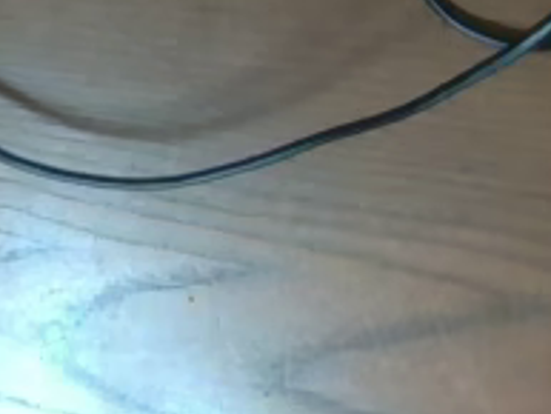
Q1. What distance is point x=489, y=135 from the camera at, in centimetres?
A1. About 37.9 cm.

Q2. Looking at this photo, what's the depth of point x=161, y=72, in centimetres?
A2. About 36.4 cm.

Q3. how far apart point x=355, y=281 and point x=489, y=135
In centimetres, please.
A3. About 7.6 cm.

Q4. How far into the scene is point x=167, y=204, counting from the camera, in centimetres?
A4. About 37.7 cm.

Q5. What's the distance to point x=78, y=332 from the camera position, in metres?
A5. About 0.388 m.

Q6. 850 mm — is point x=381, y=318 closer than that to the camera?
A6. Yes.

